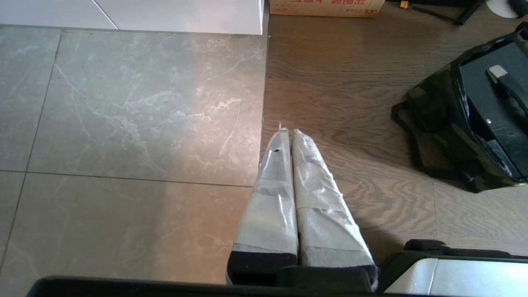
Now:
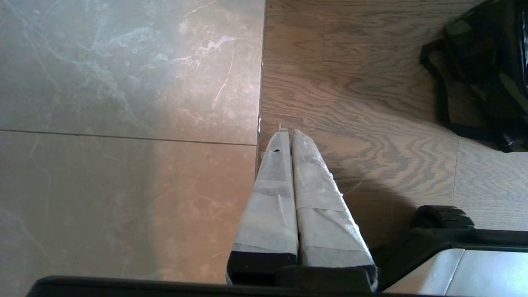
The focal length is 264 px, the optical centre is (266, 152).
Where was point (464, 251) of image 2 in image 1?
[437, 260]
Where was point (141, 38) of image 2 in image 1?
[164, 99]
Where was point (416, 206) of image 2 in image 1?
[404, 243]
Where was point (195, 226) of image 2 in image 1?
[198, 264]
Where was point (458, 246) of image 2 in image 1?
[431, 257]
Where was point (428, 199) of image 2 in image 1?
[414, 236]
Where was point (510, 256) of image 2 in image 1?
[478, 264]
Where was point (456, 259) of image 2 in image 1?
[431, 268]
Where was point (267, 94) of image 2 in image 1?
[266, 143]
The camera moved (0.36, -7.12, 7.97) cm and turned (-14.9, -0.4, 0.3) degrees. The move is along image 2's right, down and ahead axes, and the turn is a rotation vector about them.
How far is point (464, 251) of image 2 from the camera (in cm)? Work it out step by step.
In image 1: (437, 260)
Lens distortion: small
Without the rotation = (437, 260) rotated by (14.9, 0.4, -0.3) degrees = (428, 186)
Disparity in y = 186 − 251 = -65 px
Pixels from centre = 186 − 152 = 34 px
Depth = (focal length × move down − pixels from centre × move ahead) ÷ disparity = (264 × (-7.12) − 34 × 7.97) ÷ (-65) = (-1879.68 − 270.98) ÷ (-65) = -2150.66 ÷ (-65) = 33.1 cm
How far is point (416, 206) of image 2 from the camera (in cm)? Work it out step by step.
In image 1: (404, 243)
Lens distortion: small
Without the rotation = (404, 243) rotated by (14.9, 0.4, -0.3) degrees = (399, 171)
Disparity in y = 171 − 206 = -35 px
Pixels from centre = 171 − 152 = 19 px
Depth = (focal length × move down − pixels from centre × move ahead) ÷ disparity = (264 × (-7.12) − 19 × 7.97) ÷ (-35) = (-1879.68 − 151.43) ÷ (-35) = -2031.11 ÷ (-35) = 58.0 cm
